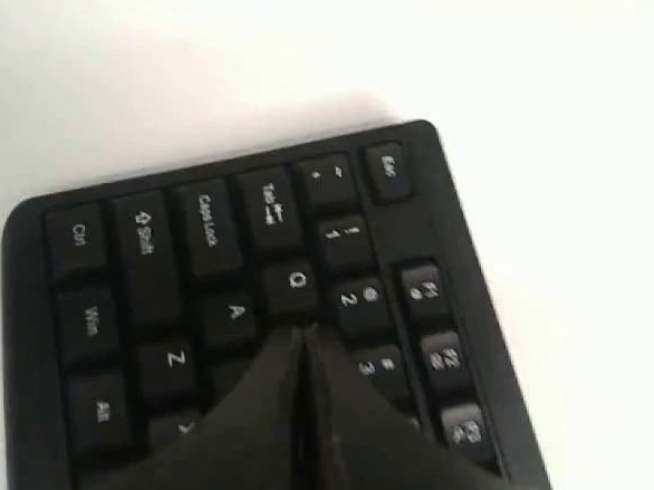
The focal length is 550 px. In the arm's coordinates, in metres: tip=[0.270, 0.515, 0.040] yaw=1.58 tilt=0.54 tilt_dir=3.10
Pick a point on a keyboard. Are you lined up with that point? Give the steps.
Keyboard: at (146, 285)
Where the gripper would land: (292, 379)
Gap right in the image ≈ -0.043 m
Gap up in the image ≈ 0.027 m
Image right, in the arm's axes = (cos(yaw), sin(yaw)) = (cos(1.58), sin(1.58)) = (-0.009, 1.000)
Image up, in the arm's axes = (-sin(yaw), cos(yaw)) = (-1.000, -0.009)
Move = gap right · image right + gap up · image up = -0.043 · (-0.009, 1.000) + 0.027 · (-1.000, -0.009) = (-0.027, -0.043) m
Target = tip + move = (0.270, 0.515) + (-0.027, -0.043) = (0.243, 0.472) m
Distance to move = √((-0.027)² + (-0.043)²) = 0.051 m
Lined up (within 0.02 m)? 0.051 ≥ 0.02, so no
